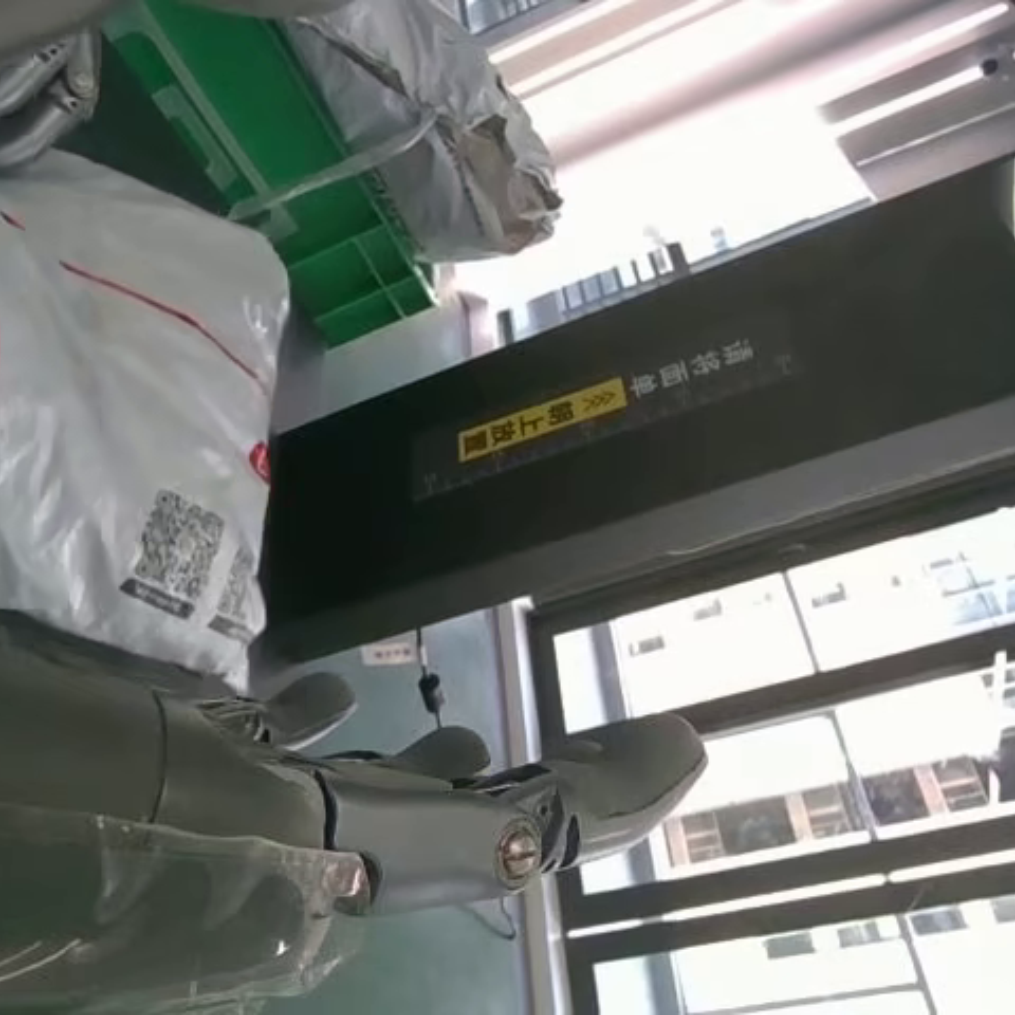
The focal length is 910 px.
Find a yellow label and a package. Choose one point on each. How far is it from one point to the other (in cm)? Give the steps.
Yellow label: pixel (540, 421), depth: about 47.1 cm
Package: pixel (421, 104), depth: about 54.6 cm
Offset in the image plane: about 20.9 cm
Depth offset = 54.6 - 47.1 = 7.5 cm
Distance = sqrt(offset in the image plane^2 + depth offset^2) = sqrt(20.9^2 + 7.5^2) = 22.2 cm
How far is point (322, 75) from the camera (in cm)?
54.7
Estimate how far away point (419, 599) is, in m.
0.452
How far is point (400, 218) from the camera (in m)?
0.631
